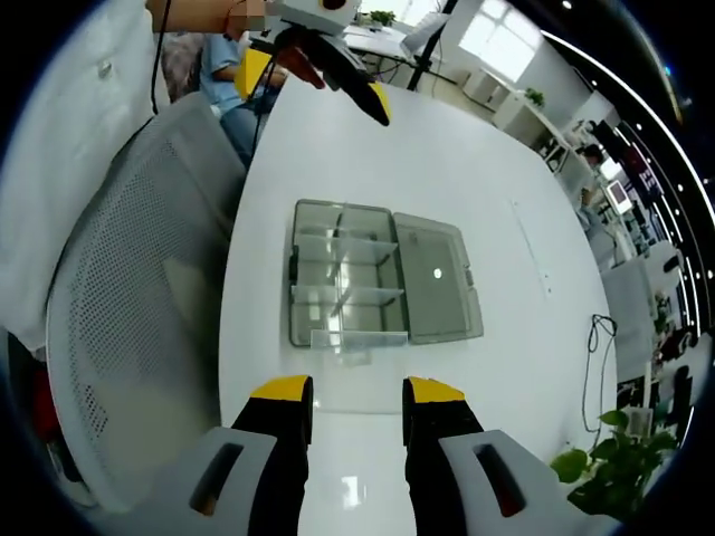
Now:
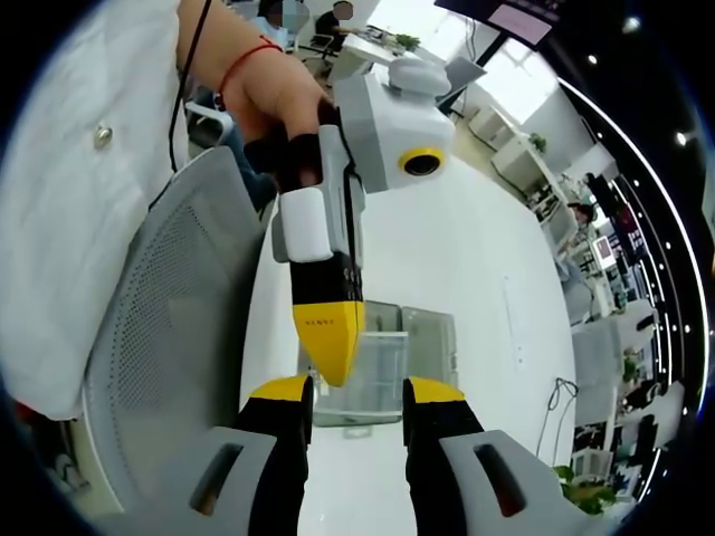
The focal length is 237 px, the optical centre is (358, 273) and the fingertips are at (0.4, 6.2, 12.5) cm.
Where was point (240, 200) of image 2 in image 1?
[219, 139]
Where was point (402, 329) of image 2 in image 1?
[398, 239]
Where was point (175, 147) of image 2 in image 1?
[156, 94]
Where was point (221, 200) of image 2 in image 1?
[200, 138]
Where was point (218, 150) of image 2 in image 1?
[194, 96]
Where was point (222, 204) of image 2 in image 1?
[201, 142]
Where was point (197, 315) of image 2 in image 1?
[173, 259]
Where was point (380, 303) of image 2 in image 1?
[368, 208]
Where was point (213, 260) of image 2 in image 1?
[193, 193]
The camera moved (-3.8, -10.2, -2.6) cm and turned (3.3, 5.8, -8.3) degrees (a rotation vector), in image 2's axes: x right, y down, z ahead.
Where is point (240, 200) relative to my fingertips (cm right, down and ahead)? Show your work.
Same point in image 1: (219, 139)
Lens distortion: too large to triangulate
Estimated depth ≈ 25.8 cm
Right of the camera ≈ -14.5 cm
Down from the camera ≈ -9.0 cm
Offset = (right, down, depth) − fingertips = (-14.5, -9.0, 25.8) − (0.4, 6.2, 12.5) = (-14.9, -15.2, 13.3) cm
Is that point where the fingertips would close? no
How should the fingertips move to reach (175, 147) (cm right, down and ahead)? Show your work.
Same point in image 1: (156, 94)
Lens distortion: too large to triangulate
Estimated depth ≈ 14.9 cm
Right of the camera ≈ -17.1 cm
Down from the camera ≈ -11.8 cm
Offset = (right, down, depth) − fingertips = (-17.1, -11.8, 14.9) − (0.4, 6.2, 12.5) = (-17.5, -18.0, 2.4) cm
Is that point where the fingertips would close? no
